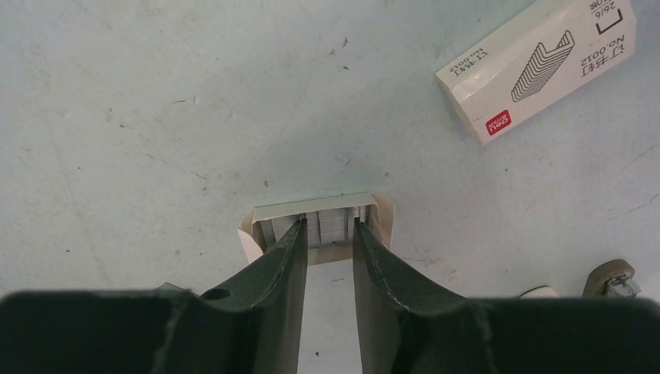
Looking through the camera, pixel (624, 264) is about 24 centimeters away.
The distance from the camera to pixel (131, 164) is 13 centimeters.
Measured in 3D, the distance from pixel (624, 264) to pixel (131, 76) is 32 centimeters.
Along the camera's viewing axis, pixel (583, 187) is 18 centimeters out.
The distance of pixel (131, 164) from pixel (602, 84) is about 19 centimeters.
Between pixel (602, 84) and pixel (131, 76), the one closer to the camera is pixel (131, 76).
